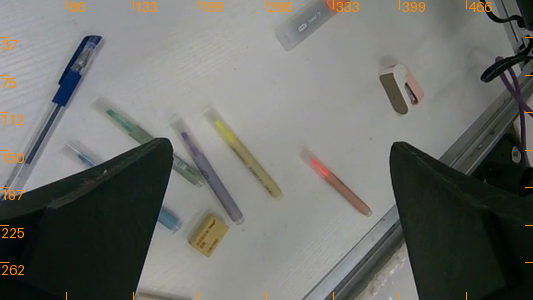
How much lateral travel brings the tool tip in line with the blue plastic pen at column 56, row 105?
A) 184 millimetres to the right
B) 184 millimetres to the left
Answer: B
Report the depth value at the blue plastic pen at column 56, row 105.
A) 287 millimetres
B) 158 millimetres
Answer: A
